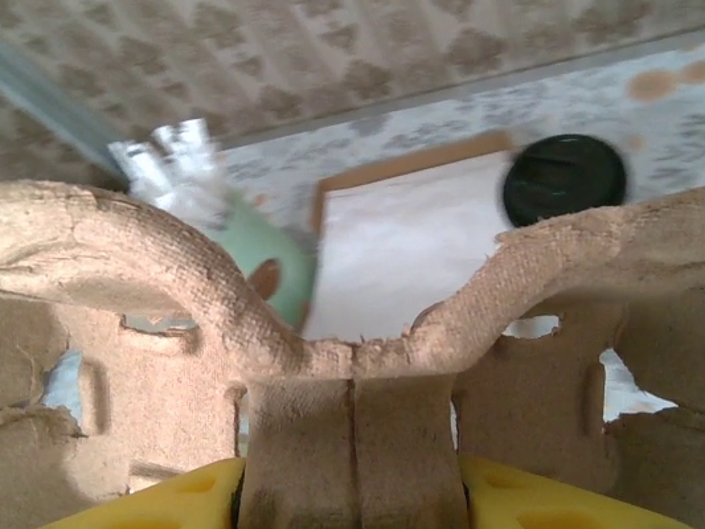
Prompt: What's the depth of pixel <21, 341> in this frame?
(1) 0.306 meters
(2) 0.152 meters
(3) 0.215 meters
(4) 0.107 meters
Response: 4

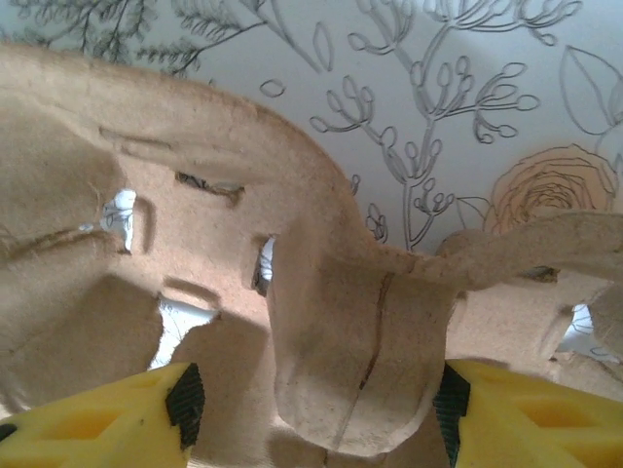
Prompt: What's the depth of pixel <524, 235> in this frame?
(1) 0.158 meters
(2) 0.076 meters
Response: 2

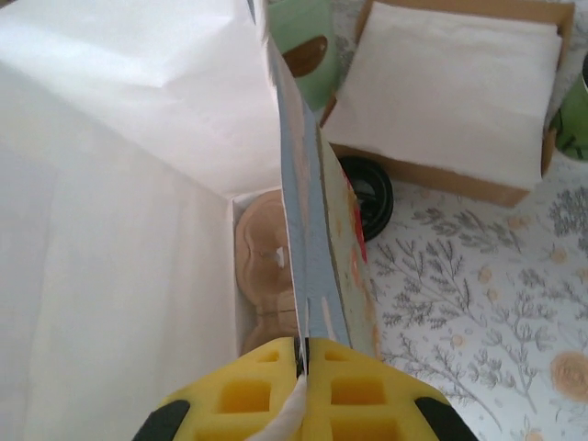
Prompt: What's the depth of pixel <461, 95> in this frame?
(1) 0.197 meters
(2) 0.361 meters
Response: 2

